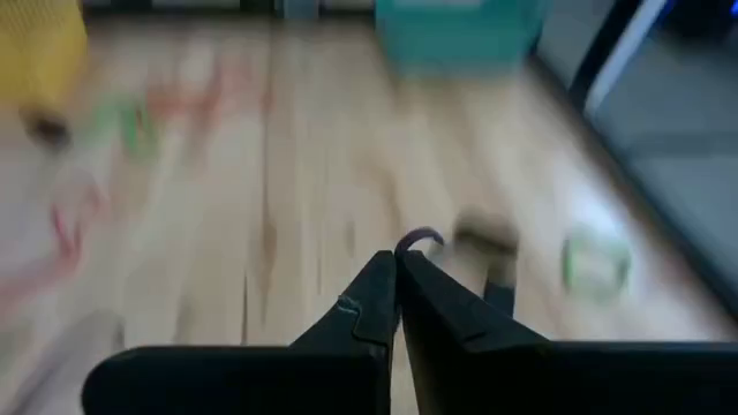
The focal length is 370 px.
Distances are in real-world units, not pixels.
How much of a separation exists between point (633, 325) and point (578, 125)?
24.3cm

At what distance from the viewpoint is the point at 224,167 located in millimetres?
353

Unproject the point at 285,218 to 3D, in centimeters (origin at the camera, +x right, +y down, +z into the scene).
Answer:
(-6.9, 1.3, 32.1)

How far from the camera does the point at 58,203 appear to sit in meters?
0.314

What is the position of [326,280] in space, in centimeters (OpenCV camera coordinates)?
(-3.0, 5.8, 28.5)

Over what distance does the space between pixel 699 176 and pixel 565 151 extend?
1.799 meters

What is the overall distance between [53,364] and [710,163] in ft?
7.769

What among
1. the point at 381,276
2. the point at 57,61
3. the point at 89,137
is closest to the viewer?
the point at 381,276

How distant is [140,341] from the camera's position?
24.5 centimetres

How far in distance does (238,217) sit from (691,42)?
333.4 centimetres

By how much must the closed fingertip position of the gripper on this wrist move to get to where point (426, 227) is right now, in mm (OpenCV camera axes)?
(40, 2, 212)

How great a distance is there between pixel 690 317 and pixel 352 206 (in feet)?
0.910

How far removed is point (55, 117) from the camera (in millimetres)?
384

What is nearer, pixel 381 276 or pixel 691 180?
pixel 381 276

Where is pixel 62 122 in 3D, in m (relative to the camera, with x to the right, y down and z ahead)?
(-0.310, -0.082, 0.379)

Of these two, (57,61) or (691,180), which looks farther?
(691,180)

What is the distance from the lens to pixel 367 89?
45.5 cm

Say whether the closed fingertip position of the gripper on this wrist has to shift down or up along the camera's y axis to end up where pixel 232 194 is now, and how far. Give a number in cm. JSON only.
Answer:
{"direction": "up", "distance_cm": 2.7}

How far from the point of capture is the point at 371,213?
12.99 inches

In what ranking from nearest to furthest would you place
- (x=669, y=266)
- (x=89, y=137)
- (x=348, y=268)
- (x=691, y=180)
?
(x=348, y=268), (x=669, y=266), (x=89, y=137), (x=691, y=180)

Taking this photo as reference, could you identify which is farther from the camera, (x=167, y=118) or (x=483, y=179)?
(x=167, y=118)

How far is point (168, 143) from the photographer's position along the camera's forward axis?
14.59 inches

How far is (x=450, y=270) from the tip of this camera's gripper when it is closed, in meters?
0.201

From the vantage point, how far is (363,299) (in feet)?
0.242

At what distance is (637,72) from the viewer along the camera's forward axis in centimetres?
227.8

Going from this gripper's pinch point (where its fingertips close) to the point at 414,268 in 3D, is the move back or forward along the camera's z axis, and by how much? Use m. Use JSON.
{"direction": "back", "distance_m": 0.017}

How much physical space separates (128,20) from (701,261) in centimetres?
70.9
